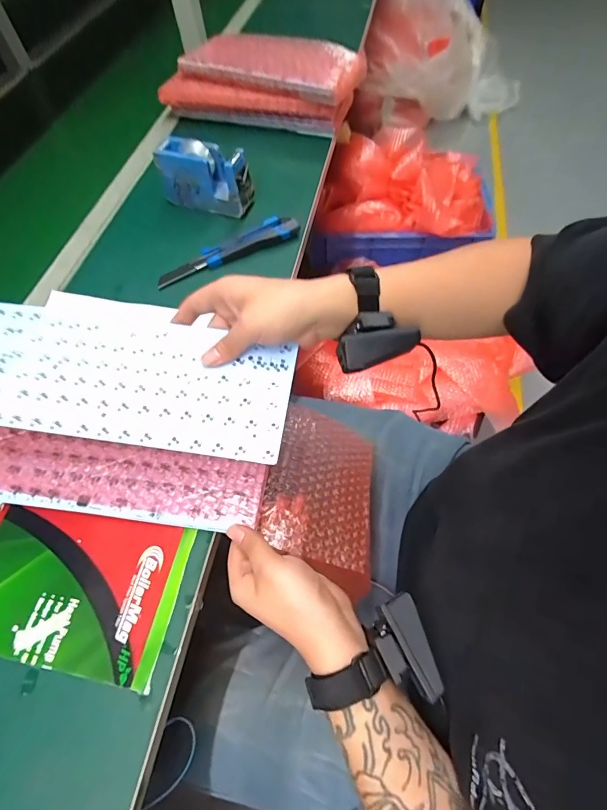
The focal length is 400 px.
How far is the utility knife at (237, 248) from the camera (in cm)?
55.3
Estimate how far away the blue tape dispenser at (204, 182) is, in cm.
58.9
